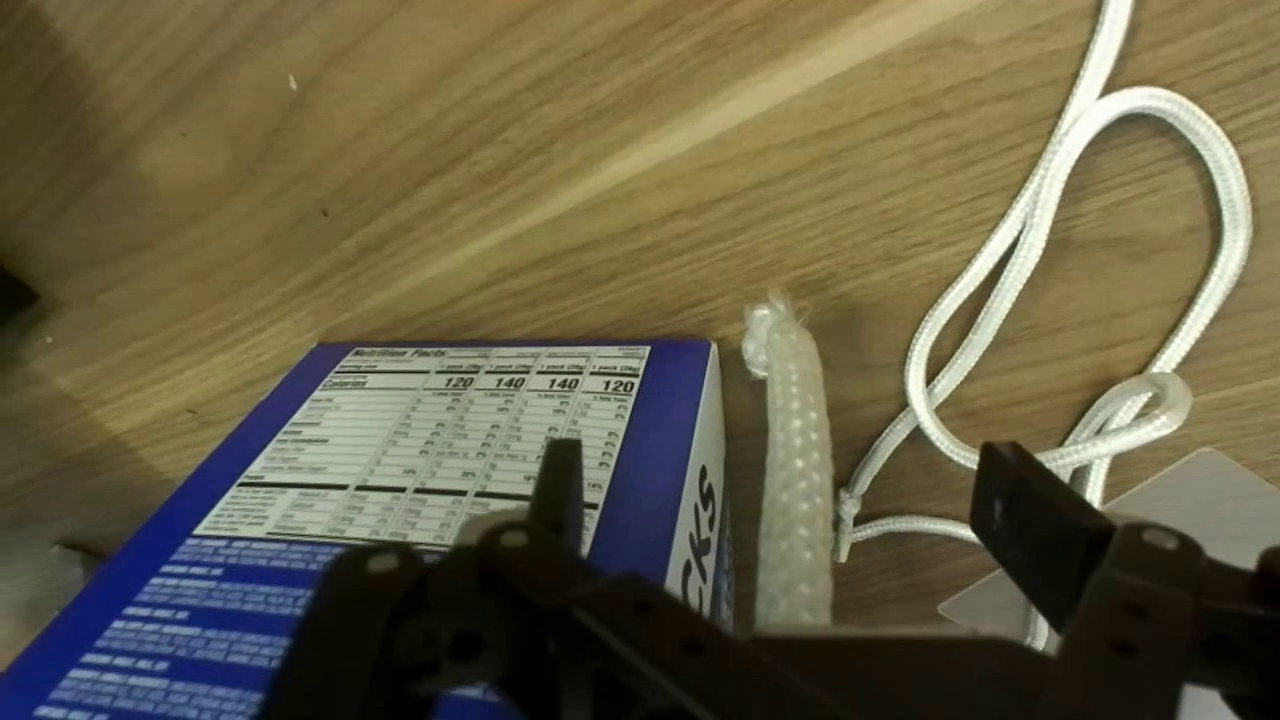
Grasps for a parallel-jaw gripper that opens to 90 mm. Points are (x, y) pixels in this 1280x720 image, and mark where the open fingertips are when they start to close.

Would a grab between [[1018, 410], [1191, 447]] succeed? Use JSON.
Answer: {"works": true}

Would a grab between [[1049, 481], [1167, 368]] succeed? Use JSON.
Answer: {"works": false, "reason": "slips"}

